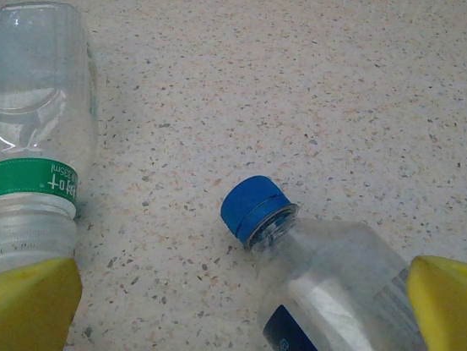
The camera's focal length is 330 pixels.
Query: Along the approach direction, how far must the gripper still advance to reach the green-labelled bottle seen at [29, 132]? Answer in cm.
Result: Still 8cm.
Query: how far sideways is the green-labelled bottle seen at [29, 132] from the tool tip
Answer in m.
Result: From here, 0.10m to the left.
